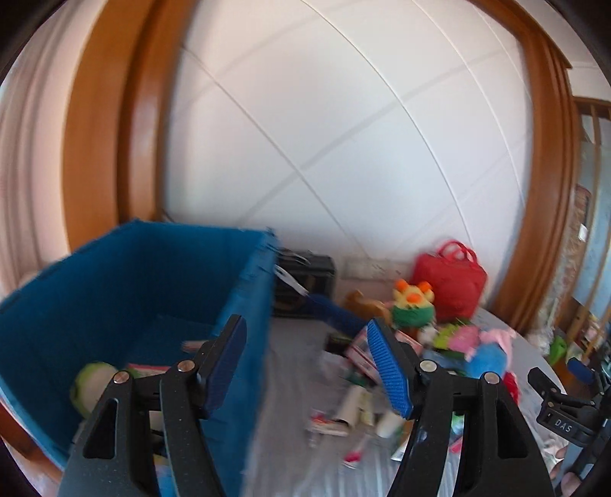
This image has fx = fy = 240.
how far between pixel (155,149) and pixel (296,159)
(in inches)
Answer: Around 15.9 inches, point to point.
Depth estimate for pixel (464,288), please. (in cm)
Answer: That's 65.0 centimeters.
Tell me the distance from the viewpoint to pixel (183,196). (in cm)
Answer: Maybe 63.4 centimeters.
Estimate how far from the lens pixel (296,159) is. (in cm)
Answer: Around 62.9 centimeters.
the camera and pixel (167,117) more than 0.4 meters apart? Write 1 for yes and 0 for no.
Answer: 1
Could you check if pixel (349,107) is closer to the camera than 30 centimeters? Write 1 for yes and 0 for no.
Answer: 0
